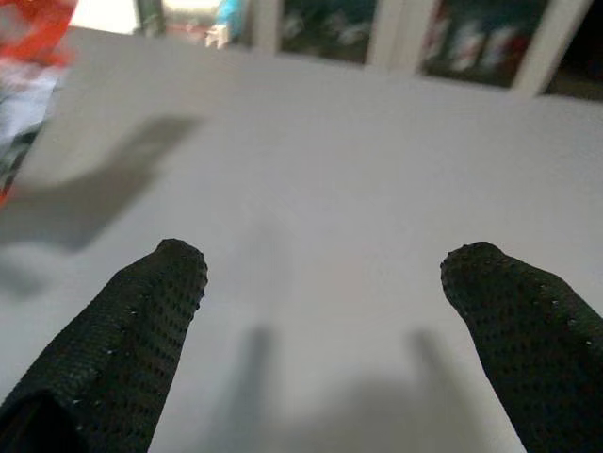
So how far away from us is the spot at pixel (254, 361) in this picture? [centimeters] about 19.6 cm
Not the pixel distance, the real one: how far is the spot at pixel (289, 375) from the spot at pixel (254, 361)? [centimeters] about 1.9 cm
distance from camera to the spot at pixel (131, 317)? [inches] about 2.6 in
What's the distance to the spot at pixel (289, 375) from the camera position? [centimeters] about 19.1 cm
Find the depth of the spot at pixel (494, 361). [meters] about 0.082 m
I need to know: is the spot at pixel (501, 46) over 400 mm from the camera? yes
